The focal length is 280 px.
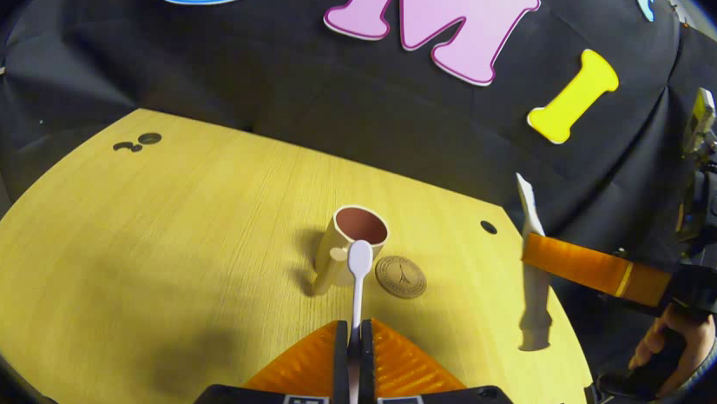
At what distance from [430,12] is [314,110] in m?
0.321

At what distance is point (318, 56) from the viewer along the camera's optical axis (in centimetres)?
44.3

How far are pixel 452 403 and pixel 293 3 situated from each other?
55.8 cm

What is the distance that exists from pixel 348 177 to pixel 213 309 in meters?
0.406

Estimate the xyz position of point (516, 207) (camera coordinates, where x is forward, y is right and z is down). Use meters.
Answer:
(0.763, 0.491, 0.018)

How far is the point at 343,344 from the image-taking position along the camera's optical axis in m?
0.110

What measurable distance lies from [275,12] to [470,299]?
0.661 m

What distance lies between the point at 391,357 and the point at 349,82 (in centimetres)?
51.4

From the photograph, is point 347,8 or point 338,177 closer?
point 347,8

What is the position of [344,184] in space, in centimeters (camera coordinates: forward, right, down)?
(56.9, -2.9, -4.1)

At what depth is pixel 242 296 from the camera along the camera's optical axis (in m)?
0.297

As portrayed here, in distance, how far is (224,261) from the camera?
1.070ft

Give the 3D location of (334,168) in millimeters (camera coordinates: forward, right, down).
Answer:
(608, -53, -83)

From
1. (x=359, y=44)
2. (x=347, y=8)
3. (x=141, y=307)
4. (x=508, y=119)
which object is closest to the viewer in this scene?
(x=141, y=307)

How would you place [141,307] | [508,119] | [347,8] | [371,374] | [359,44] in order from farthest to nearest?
[508,119] > [359,44] > [347,8] > [141,307] > [371,374]

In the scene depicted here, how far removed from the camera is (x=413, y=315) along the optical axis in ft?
1.195

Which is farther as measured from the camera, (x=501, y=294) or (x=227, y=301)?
(x=501, y=294)

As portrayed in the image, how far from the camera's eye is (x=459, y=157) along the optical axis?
24.48 inches

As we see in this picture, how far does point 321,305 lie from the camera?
329mm

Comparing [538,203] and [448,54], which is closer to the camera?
[448,54]

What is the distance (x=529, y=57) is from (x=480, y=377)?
0.662 meters

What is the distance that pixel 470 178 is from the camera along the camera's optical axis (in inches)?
26.60

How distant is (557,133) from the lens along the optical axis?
549 mm
